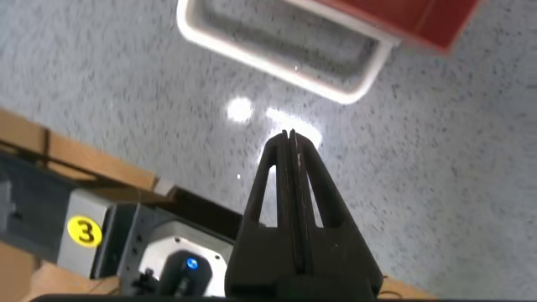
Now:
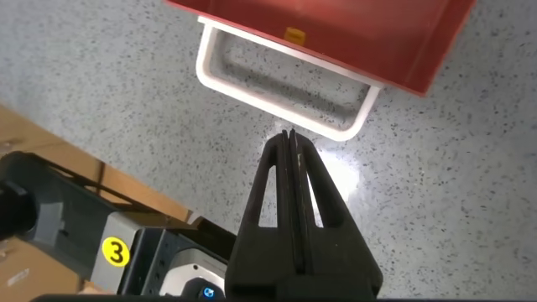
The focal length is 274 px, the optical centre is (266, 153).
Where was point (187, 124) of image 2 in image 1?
[163, 86]
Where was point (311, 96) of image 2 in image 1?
[309, 53]
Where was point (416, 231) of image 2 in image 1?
[407, 191]
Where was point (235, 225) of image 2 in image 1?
[222, 197]
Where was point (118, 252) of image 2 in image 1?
[88, 231]
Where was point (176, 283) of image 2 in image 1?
[157, 258]
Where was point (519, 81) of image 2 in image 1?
[522, 40]
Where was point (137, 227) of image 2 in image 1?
[107, 204]
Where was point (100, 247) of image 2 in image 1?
[65, 228]
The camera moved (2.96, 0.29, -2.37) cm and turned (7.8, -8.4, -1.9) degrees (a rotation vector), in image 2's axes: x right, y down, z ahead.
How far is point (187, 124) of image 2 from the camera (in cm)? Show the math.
In image 1: (163, 86)
Lens distortion: small
With the camera's turn undone = (163, 86) rotated by (-7.8, 8.4, 1.9) degrees = (210, 124)
Disparity in x = 210 - 187 = 23 px
Pixels from centre = 210 - 266 = -56 px
Depth = (focal length * move right - pixels from centre * move ahead) / disparity = (274 * 2.96 - (-56) * (-2.37)) / 23 = (811.04 - 132.72) / 23 = 678.32 / 23 = 29.5 cm
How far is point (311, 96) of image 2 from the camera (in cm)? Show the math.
In image 1: (309, 53)
Lens distortion: small
With the camera's turn undone = (309, 53) rotated by (-7.8, 8.4, 1.9) degrees = (352, 93)
Disparity in x = 352 - 311 = 41 px
Pixels from centre = 352 - 266 = 86 px
Depth = (focal length * move right - pixels from centre * move ahead) / disparity = (274 * 2.96 - 86 * (-2.37)) / 41 = (811.04 - (-203.82)) / 41 = 1014.86 / 41 = 24.8 cm
